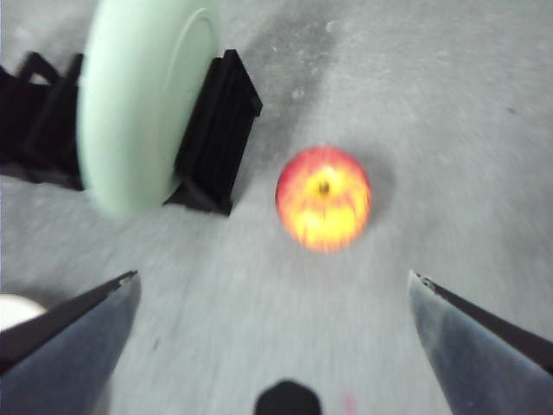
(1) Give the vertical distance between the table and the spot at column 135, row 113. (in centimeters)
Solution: 15.5 cm
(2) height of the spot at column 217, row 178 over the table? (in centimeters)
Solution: 4.0 cm
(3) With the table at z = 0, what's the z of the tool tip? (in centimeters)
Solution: 17.8 cm
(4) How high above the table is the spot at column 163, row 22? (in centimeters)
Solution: 16.9 cm
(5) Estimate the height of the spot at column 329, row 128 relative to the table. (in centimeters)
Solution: 0.0 cm
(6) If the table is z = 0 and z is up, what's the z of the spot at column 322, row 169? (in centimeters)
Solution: 6.1 cm
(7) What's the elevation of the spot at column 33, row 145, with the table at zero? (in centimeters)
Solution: 7.7 cm
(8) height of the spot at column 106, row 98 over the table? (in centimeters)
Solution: 17.1 cm
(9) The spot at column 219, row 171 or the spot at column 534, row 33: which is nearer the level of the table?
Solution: the spot at column 534, row 33
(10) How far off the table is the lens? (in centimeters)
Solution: 30.8 cm
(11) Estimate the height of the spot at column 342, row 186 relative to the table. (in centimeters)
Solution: 5.9 cm
